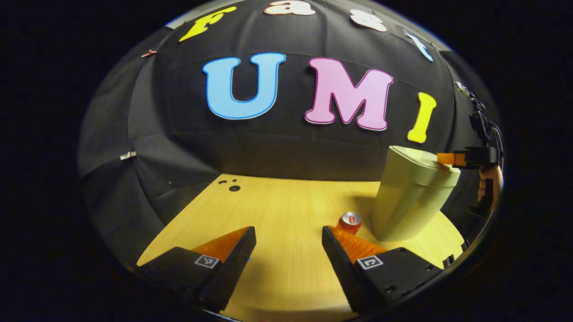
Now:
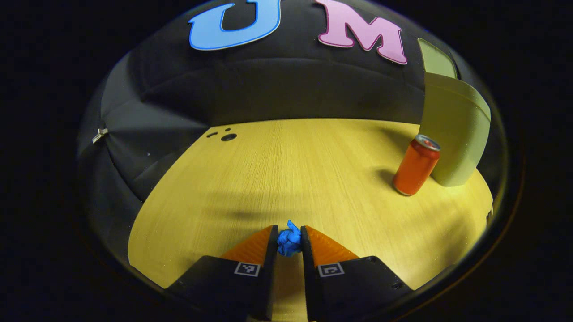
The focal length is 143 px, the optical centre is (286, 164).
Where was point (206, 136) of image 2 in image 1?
[218, 182]
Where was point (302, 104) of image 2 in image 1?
[290, 169]
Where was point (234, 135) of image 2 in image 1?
[239, 187]
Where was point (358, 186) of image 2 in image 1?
[306, 236]
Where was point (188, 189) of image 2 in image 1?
[204, 221]
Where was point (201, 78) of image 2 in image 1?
[218, 138]
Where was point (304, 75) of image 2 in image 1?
[293, 149]
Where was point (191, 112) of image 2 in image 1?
[208, 161]
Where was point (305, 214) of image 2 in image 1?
[268, 247]
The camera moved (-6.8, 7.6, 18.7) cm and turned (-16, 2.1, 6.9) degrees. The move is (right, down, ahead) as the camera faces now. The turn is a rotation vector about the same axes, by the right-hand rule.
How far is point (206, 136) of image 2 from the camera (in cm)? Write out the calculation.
Match in image 1: (218, 182)
Lens distortion: too large to triangulate
Estimated depth ≈ 45.3 cm
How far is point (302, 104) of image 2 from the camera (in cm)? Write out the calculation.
Match in image 1: (290, 169)
Lens distortion: too large to triangulate
Estimated depth ≈ 44.5 cm
